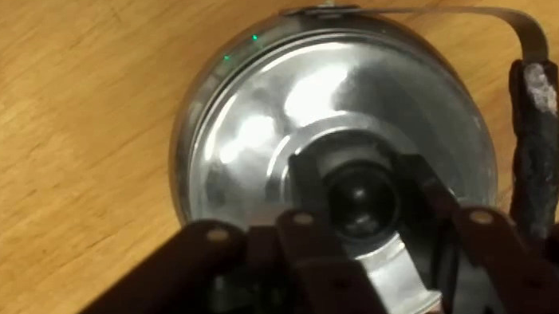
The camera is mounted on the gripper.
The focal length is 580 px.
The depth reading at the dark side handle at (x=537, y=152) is 195 mm.
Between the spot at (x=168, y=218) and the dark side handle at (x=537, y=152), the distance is 155 mm.
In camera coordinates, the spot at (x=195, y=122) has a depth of 182 mm.
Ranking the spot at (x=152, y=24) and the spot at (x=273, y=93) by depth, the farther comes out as the spot at (x=152, y=24).
